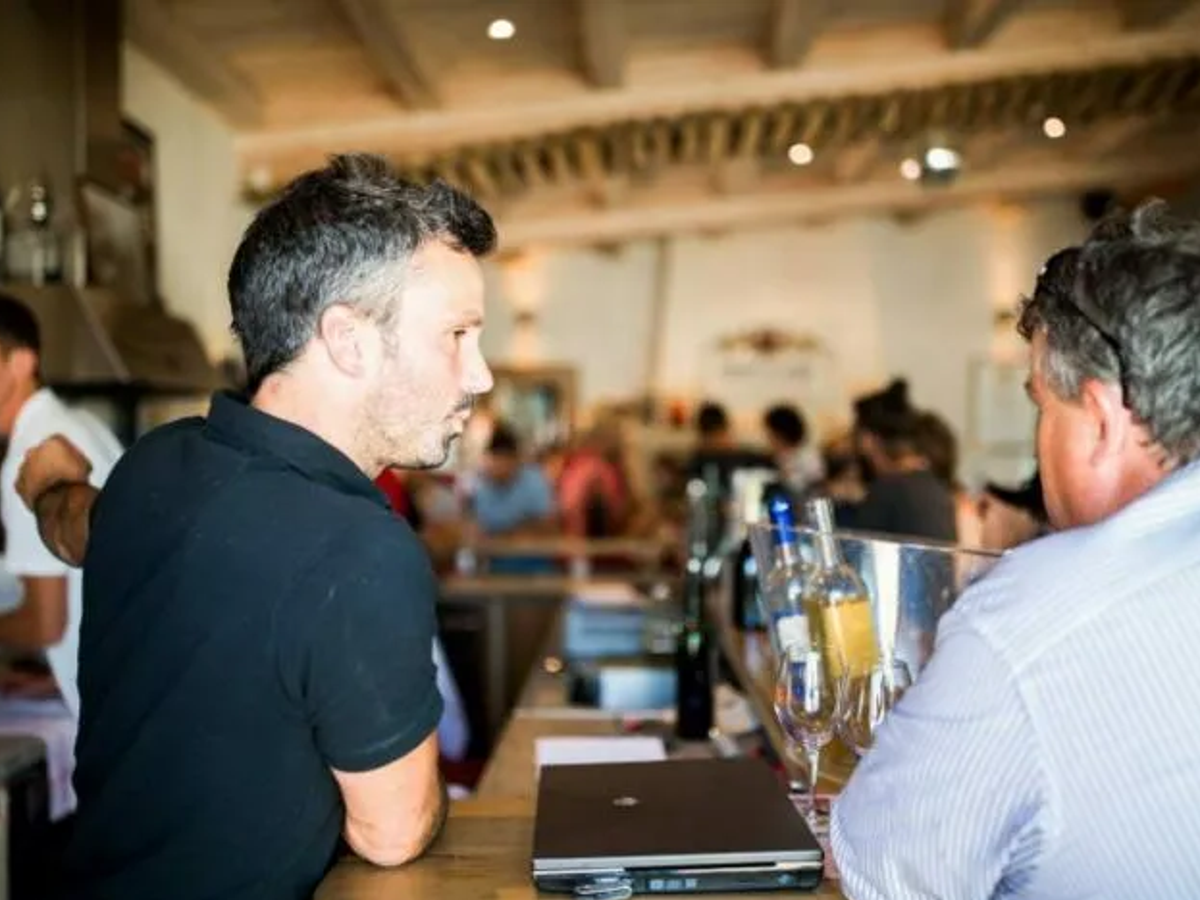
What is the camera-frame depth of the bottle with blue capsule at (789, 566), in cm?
183.6
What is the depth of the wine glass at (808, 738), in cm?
153.2
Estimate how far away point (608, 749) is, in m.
2.238
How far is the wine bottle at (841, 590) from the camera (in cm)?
174.0
